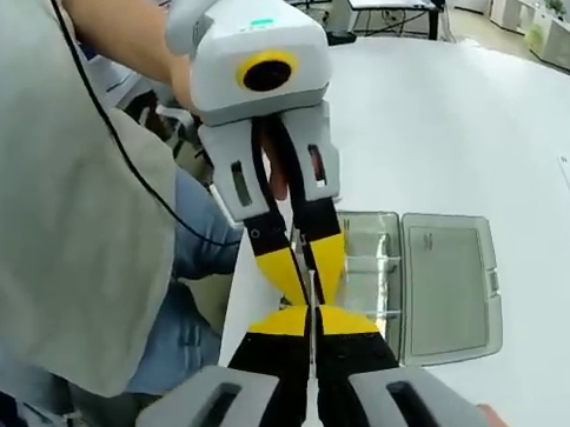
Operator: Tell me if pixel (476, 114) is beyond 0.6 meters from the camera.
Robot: No.
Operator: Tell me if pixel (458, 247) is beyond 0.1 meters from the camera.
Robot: Yes.
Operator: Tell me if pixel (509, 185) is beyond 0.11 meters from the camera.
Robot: Yes.
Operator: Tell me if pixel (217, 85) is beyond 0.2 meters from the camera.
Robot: No.
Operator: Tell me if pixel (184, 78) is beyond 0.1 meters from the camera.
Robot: Yes.
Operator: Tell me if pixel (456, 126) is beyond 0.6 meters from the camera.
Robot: No.
